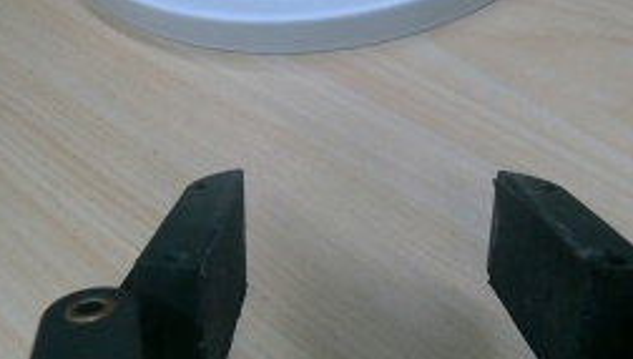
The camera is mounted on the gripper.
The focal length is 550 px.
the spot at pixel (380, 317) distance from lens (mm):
120
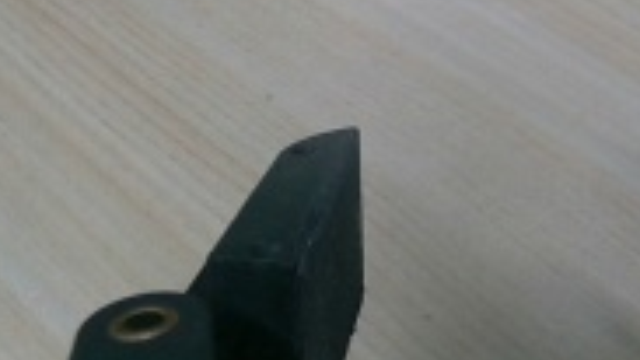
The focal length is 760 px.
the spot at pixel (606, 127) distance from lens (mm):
135
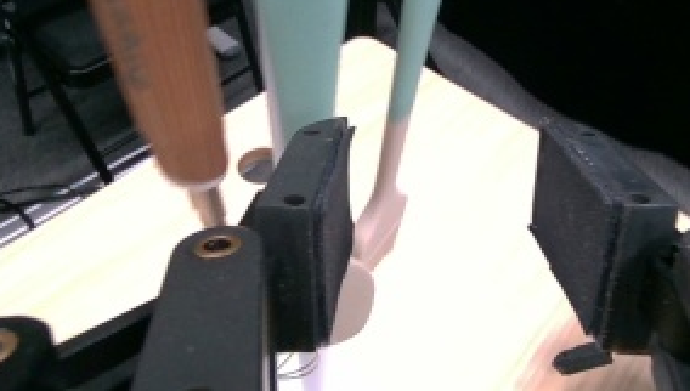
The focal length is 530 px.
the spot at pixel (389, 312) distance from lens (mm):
437
